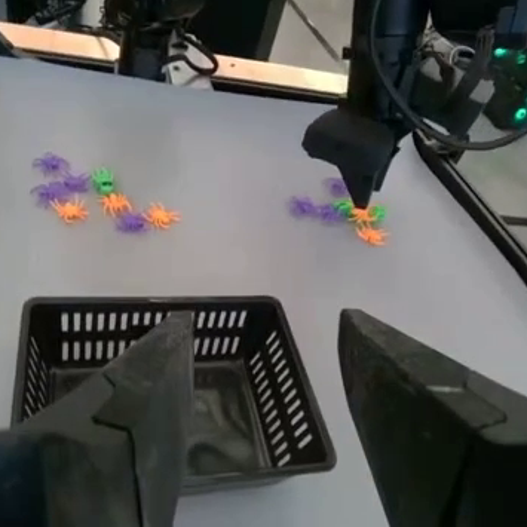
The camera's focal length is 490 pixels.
[request] If you stood in front of the camera looking at it, would the purple spider near (51, 164) be on your right?
[reply] yes
[request] From the camera's viewpoint, would 'go left of the purple spider near (51, 164)' be a good hint for finding the small orange plastic spider near (161, 217)?
[reply] no
